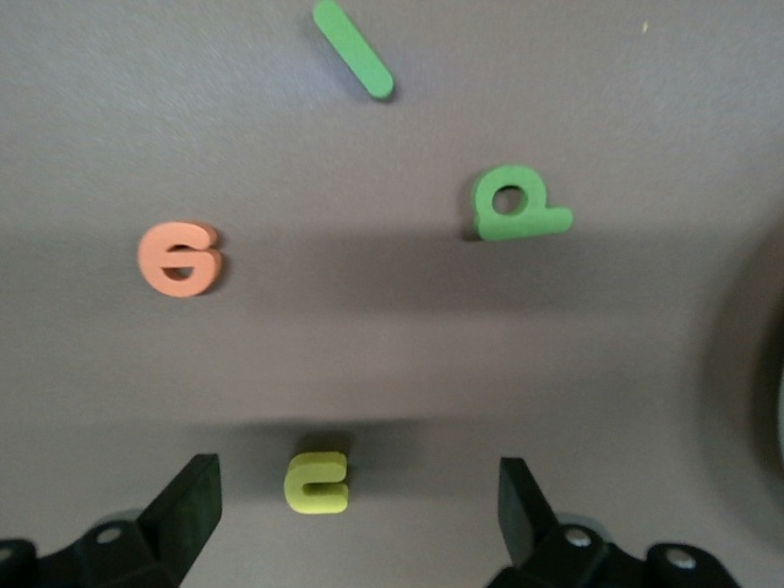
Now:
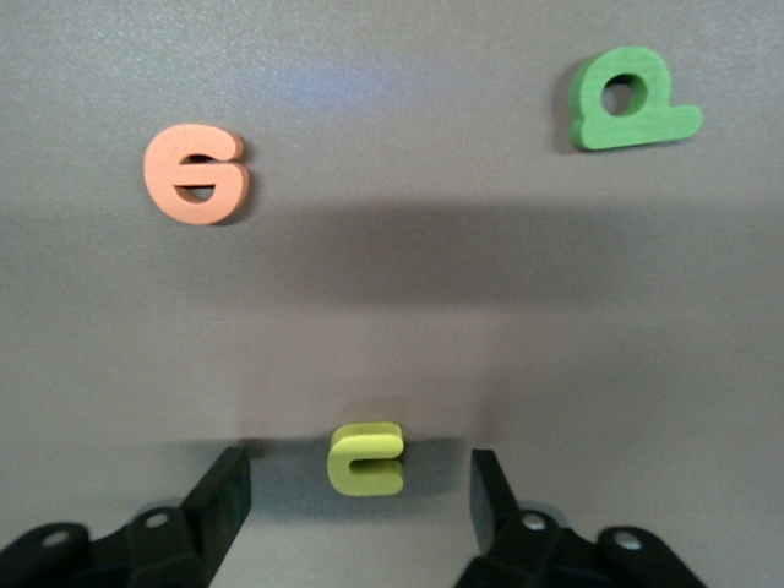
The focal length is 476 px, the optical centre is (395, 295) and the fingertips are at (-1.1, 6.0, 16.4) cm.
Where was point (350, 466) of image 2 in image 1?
[303, 488]
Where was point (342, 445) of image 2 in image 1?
[296, 471]
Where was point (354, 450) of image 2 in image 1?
[306, 475]
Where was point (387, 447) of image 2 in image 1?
[333, 474]
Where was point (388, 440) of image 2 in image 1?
[334, 468]
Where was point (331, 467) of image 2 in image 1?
[287, 487]
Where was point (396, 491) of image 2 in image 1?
[342, 510]
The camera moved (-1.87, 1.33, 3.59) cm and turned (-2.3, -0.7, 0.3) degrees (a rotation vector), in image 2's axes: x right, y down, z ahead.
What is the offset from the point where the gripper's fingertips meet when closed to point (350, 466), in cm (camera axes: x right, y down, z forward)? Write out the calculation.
Same point in image 1: (303, 488)
Lens distortion: small
Without the rotation = (303, 488) rotated by (2.3, 0.7, -0.3) degrees = (311, 466)
Disparity in x = 311 - 350 = -39 px
Pixels from centre = 311 - 395 = -84 px
Depth = (focal length * move right - pixels from centre * move ahead) / disparity = (476 * (-1.87) - (-84) * 3.59) / (-39) = (-890.12 - (-301.56)) / (-39) = -588.56 / (-39) = 15.1 cm
Right of the camera = (x - centre x) * depth / focal length = (350 - 395) * 15.1 / 476 = -1.4 cm
Down from the camera = (y - centre y) * depth / focal length = (466 - 295) * 15.1 / 476 = 5.4 cm
From the fingertips = (right, down, depth) - fingertips = (-1.4, 5.4, 15.1) - (-1.1, 6.0, 16.4) = (-0.3, -0.6, -1.3) cm
Between the fingers? yes
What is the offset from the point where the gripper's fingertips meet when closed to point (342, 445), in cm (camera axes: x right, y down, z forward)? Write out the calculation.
Same point in image 1: (296, 471)
Lens distortion: small
Without the rotation = (296, 471) rotated by (2.3, 0.7, -0.3) degrees = (304, 450)
Disparity in x = 304 - 342 = -38 px
Pixels from centre = 304 - 395 = -91 px
Depth = (focal length * move right - pixels from centre * move ahead) / disparity = (476 * (-1.87) - (-91) * 3.59) / (-38) = (-890.12 - (-326.69)) / (-38) = -563.43 / (-38) = 14.8 cm
Right of the camera = (x - centre x) * depth / focal length = (342 - 395) * 14.8 / 476 = -1.6 cm
Down from the camera = (y - centre y) * depth / focal length = (445 - 295) * 14.8 / 476 = 4.7 cm
From the fingertips = (right, down, depth) - fingertips = (-1.6, 4.7, 14.8) - (-1.1, 6.0, 16.4) = (-0.5, -1.3, -1.6) cm
Between the fingers? maybe
